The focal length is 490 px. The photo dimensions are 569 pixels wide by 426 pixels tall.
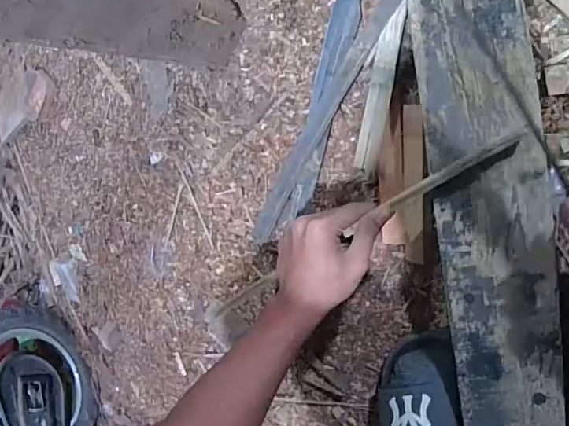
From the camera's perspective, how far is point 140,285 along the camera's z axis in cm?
84.4

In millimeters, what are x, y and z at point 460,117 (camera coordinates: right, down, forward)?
(162, -91, 424)

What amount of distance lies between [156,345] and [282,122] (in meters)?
0.49

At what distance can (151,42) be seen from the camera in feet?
1.56

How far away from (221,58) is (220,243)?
0.858ft

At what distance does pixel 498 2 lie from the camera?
0.39 metres

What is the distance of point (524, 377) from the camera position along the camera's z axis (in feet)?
1.42

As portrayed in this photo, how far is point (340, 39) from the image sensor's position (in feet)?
1.67

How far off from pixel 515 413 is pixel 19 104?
43.79 inches

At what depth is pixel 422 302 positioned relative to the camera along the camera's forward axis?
0.55 meters

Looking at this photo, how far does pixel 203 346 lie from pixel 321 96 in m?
0.44

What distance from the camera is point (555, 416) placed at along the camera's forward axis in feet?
1.38

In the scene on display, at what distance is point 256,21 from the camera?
53.7 cm

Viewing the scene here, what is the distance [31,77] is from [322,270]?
85.5cm

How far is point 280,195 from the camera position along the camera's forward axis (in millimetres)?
596

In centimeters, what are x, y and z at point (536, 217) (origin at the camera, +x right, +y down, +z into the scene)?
(23.1, 0.5, 40.3)

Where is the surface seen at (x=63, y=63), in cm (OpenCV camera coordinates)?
(-46.5, -28.2, 86.9)
